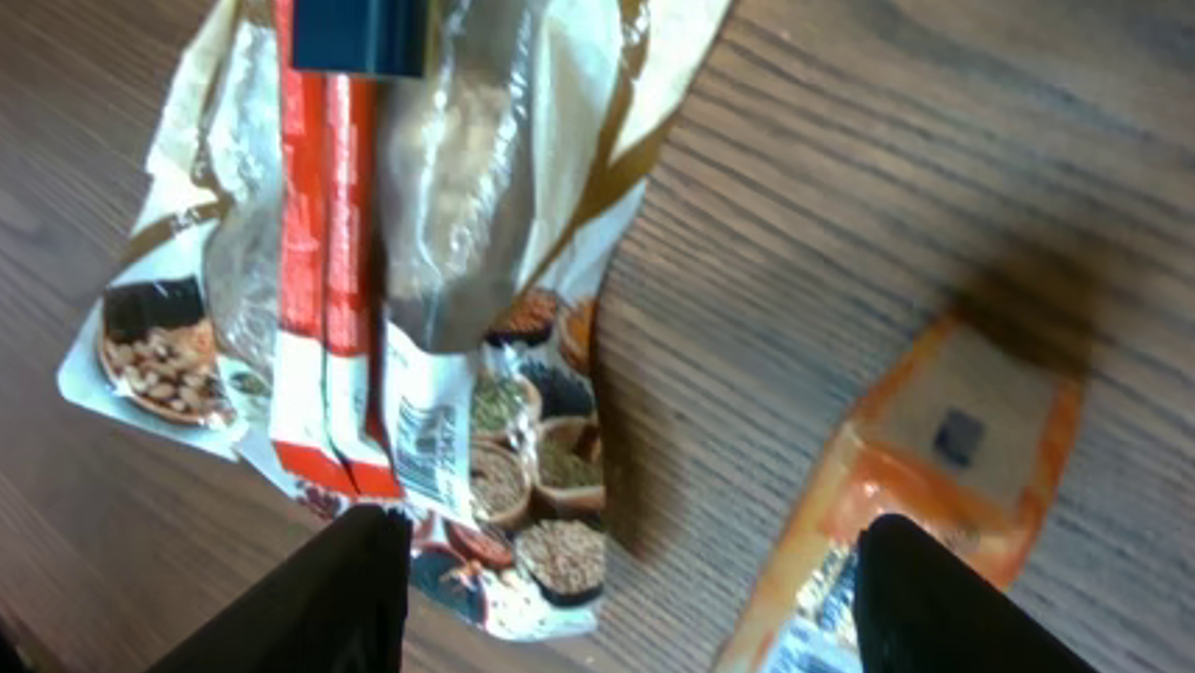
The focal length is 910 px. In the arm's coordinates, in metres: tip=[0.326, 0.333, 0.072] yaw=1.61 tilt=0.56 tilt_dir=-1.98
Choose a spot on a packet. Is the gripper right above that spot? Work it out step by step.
Packet: at (953, 442)
Going straight down, the gripper lands at: (854, 346)
Gap right in the picture ≈ 0.025 m
Gap up in the picture ≈ 0.004 m
Picture right, in the arm's axes = (cos(yaw), sin(yaw)) = (cos(1.61), sin(1.61)) = (-0.039, 0.999)
Picture up, in the arm's axes = (-sin(yaw), cos(yaw)) = (-0.999, -0.039)
Move = gap right × picture right + gap up × picture up = 0.025 × (-0.039, 0.999) + 0.004 × (-0.999, -0.039) = (-0.005, 0.025) m
Goal = tip + move = (0.326, 0.333) + (-0.005, 0.025) = (0.321, 0.358) m
Length of the move = √((-0.005)² + 0.025²) = 0.025 m
Lined up (within 0.02 m)? 0.025 ≥ 0.02, so no
